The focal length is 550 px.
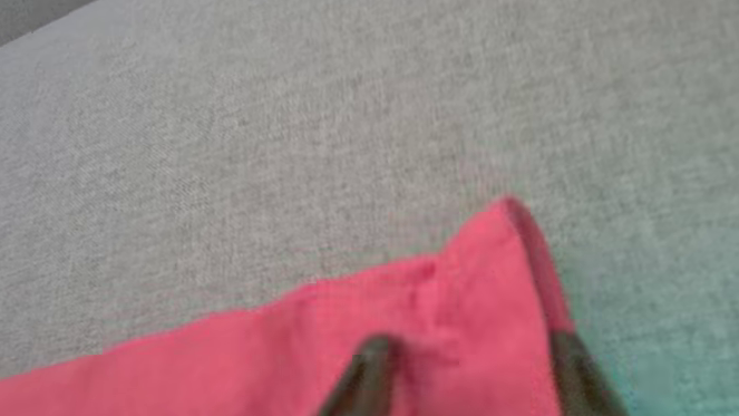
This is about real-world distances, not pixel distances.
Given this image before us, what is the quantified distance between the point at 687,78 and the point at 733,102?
0.038 feet

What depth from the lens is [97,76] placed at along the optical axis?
0.216 meters

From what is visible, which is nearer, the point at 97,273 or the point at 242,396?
the point at 242,396

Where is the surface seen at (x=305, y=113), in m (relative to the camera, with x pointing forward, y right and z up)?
(0.161, -0.017, 0.026)

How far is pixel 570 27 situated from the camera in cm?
13.5

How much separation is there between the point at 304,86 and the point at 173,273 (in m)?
0.063

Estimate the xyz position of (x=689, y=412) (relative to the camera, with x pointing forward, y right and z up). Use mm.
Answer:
(90, 58, -37)

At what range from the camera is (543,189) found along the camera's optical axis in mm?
119

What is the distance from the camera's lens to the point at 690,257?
10.0cm

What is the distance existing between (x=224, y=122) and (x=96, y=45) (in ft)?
0.276

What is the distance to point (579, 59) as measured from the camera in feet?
0.425

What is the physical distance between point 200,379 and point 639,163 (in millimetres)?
109

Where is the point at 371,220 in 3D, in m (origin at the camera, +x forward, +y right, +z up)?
(0.136, 0.001, -0.003)

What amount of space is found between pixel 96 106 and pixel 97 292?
7.3 cm

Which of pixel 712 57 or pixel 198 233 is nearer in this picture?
pixel 712 57

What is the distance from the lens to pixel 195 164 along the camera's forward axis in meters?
0.172

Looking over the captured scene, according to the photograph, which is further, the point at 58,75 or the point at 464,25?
the point at 58,75

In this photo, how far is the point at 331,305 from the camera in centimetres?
12.5

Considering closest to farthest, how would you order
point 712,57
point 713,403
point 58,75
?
point 713,403
point 712,57
point 58,75

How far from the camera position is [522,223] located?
11.0 cm

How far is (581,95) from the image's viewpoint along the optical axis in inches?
4.93

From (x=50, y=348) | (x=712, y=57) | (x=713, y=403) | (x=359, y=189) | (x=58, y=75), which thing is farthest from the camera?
(x=58, y=75)

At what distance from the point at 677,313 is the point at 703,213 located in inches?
0.85
